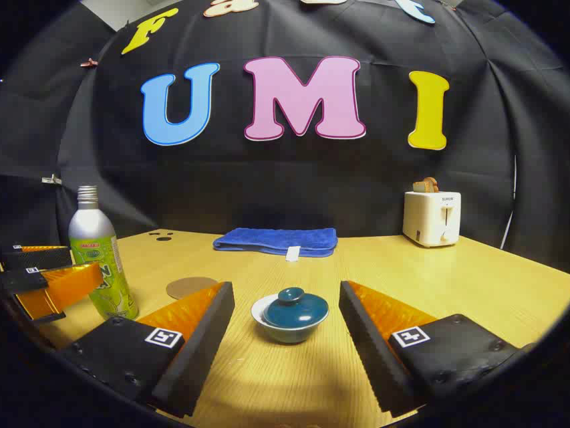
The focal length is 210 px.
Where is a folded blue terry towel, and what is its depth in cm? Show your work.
Position in the image: (276, 241)
Edges: (213, 242), (337, 242)
Size in pixels = 337 − 213 = 124 px
Real size ≈ 36.0 cm
Depth = focal length × real size / size in pixels = 210 × 36.0 / 124 = 61.0 cm
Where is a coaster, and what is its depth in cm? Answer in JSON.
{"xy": [190, 287], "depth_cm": 31.6}
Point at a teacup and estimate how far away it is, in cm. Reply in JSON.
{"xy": [289, 316], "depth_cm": 17.6}
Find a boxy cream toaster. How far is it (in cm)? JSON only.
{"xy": [432, 217], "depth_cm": 49.6}
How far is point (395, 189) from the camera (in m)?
0.68
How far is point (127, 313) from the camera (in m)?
0.17
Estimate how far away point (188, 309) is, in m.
0.10
